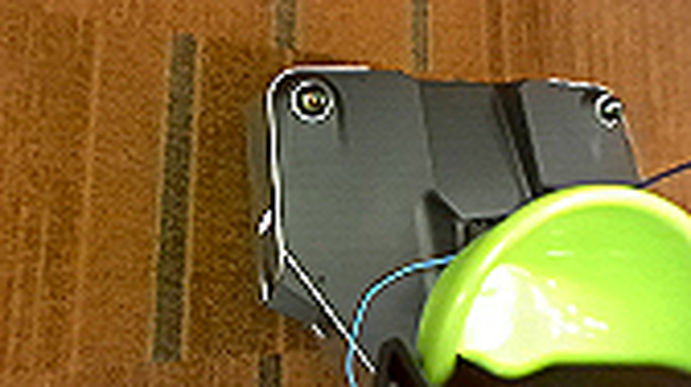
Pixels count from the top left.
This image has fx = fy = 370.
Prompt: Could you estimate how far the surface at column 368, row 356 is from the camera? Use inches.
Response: approx. 16.8 inches

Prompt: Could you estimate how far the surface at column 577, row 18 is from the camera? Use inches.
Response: approx. 42.5 inches

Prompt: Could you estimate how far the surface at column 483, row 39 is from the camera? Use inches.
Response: approx. 38.1 inches

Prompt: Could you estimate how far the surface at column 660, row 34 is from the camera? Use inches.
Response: approx. 46.5 inches

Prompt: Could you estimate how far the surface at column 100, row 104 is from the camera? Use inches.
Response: approx. 27.1 inches

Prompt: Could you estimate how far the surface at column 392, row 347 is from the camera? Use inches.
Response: approx. 6.2 inches

